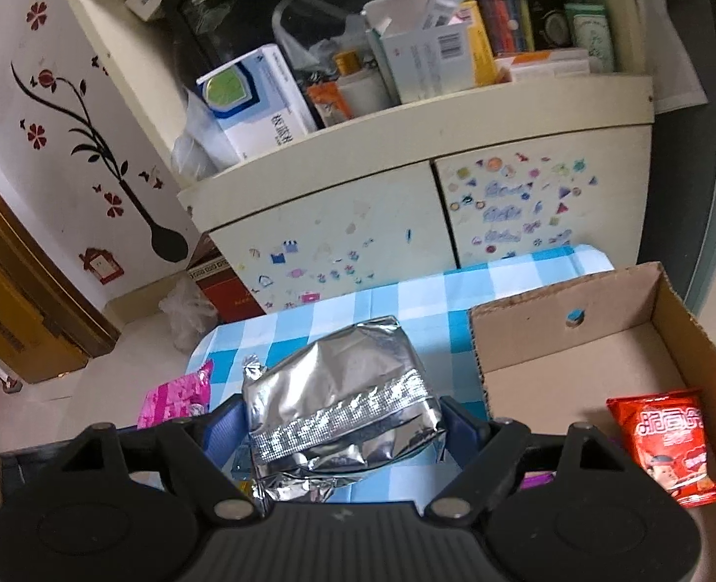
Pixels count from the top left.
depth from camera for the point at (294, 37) 33.8 cm.
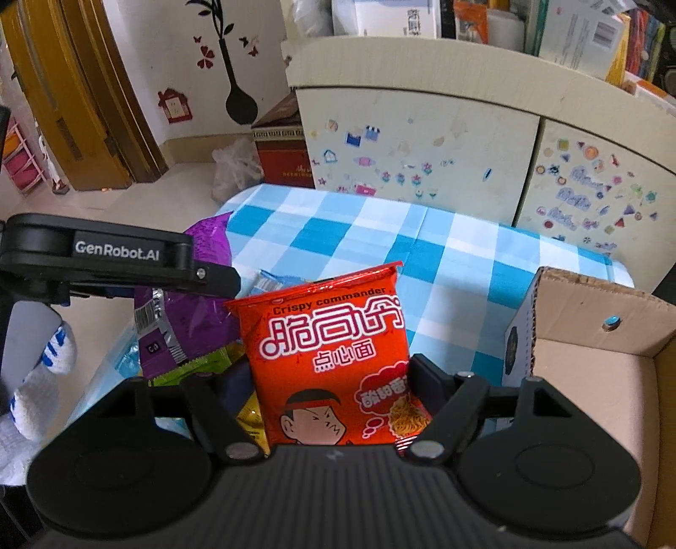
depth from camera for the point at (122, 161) 107.2 cm.
